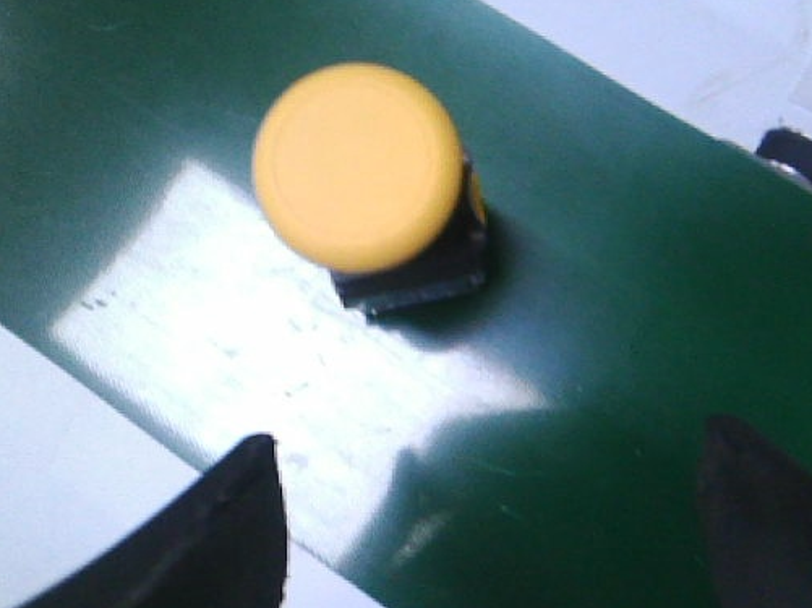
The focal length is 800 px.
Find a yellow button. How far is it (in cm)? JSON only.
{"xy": [357, 167], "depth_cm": 14.1}
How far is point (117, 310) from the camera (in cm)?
21.3
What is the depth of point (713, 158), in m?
0.214
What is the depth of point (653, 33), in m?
0.299
